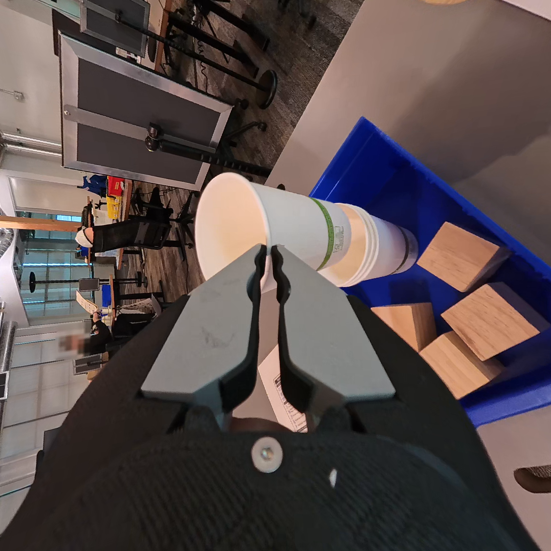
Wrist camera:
The top cup at column 282, row 228 — depth, in metres? Leave out the unit.
Answer:
0.160
Now find how far the blue bin at column 394, row 174 is from the top cup at column 282, row 228. [metres] Leave out the unit.
Answer:
0.274
how far away is point column 534, row 82 from point column 315, row 276
[metres] Leave out the unit.
Answer:
0.323
Between the blue bin at column 394, row 174 and point column 134, row 228, what's closest to the camera?
Answer:
blue bin at column 394, row 174
Find out if point column 514, row 503 is farther than 0.45 m from the camera
Answer:
No.
Measure how far point column 192, row 239 and point column 448, row 229 are from each other. [metres] Leave out the unit.
Answer:
2.912
